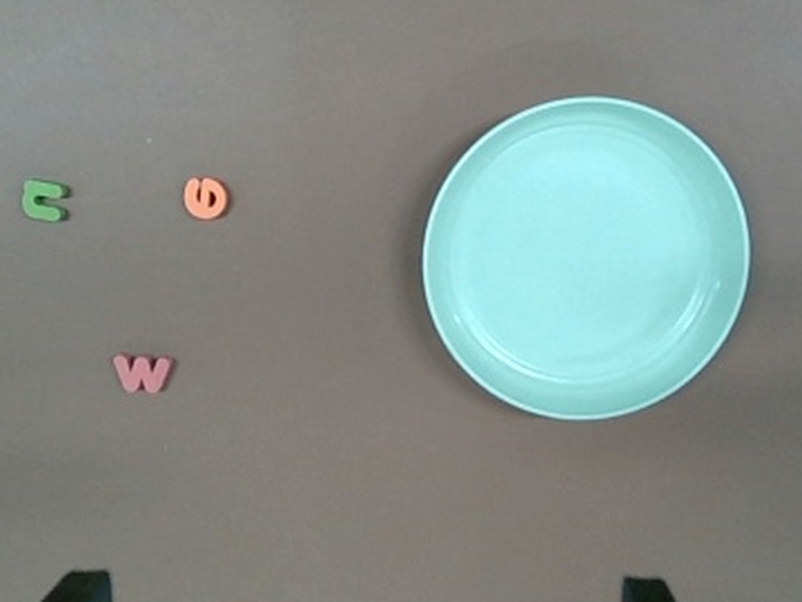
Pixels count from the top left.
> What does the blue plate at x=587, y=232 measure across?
Approx. 19.6 cm
